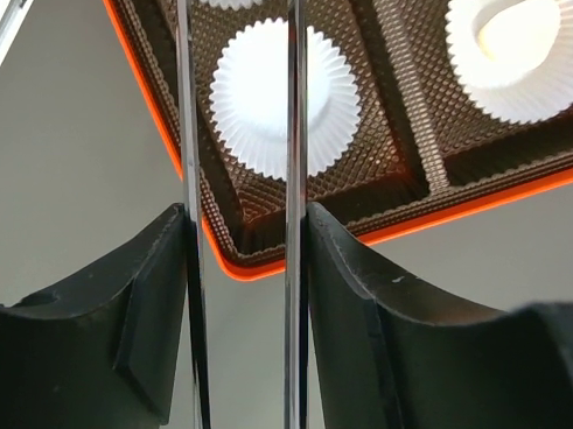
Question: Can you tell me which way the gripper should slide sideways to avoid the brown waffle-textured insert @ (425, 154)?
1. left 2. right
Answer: 1.

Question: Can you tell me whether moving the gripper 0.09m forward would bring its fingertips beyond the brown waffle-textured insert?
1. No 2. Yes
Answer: 2.

